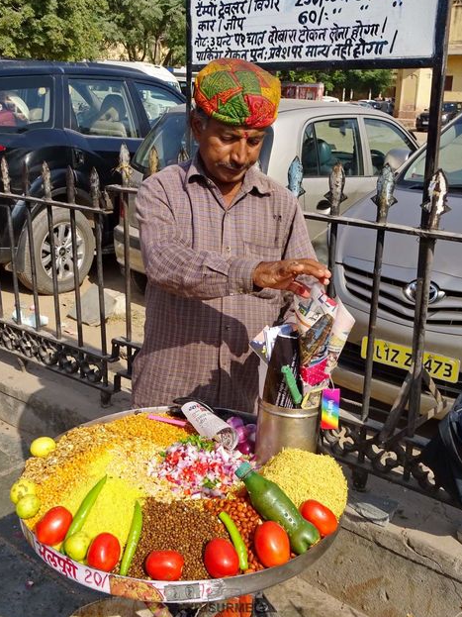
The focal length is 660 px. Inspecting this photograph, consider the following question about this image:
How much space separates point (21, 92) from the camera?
611cm

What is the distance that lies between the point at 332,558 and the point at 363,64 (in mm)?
1982

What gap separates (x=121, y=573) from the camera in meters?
1.54

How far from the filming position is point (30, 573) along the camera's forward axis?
2918mm

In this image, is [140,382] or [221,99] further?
[140,382]

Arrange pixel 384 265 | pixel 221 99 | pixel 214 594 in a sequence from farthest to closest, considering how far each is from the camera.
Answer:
pixel 384 265 > pixel 221 99 > pixel 214 594

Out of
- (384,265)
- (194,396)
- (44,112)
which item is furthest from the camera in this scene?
(44,112)

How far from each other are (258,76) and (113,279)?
5.49 metres

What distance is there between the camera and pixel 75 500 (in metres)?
1.71

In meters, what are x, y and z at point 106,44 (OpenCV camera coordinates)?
(-6.22, -13.18, 32.78)

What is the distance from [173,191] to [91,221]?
501 centimetres

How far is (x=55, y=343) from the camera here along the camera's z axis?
12.7 feet

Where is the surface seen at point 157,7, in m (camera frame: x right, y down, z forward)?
(-3.53, -14.48, 31.64)

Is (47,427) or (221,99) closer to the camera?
(221,99)

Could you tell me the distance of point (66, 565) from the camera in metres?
1.58

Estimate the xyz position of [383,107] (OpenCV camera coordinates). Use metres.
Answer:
(8.21, -10.82, 35.41)

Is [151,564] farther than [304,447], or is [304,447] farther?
[304,447]

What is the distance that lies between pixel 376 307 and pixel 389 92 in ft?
188

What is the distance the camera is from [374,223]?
2469 millimetres

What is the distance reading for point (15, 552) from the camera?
9.98 feet

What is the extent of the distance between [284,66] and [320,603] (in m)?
2.26

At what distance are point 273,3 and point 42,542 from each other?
2.22m

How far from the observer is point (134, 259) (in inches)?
239
